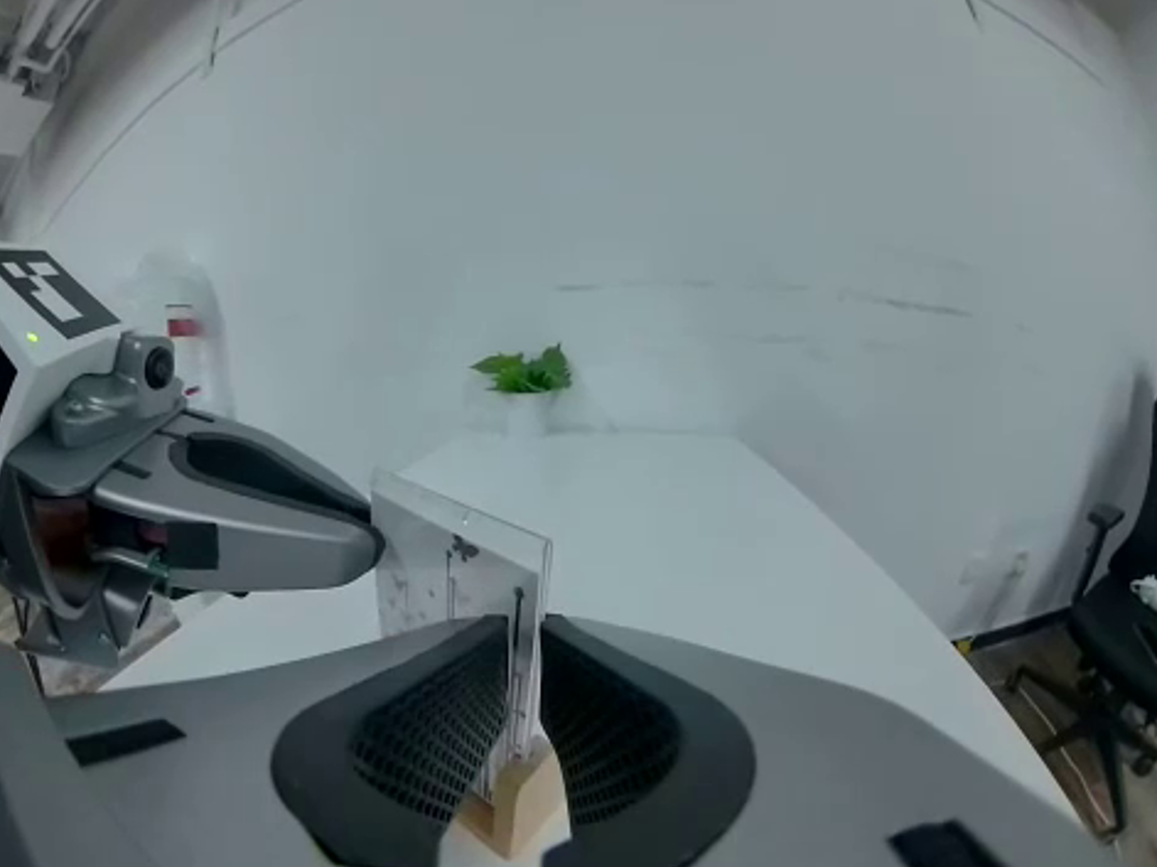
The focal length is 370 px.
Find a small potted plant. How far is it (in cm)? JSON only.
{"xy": [522, 374], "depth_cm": 71.6}
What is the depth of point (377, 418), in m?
0.876
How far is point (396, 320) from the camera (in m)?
0.804
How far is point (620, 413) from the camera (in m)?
0.755
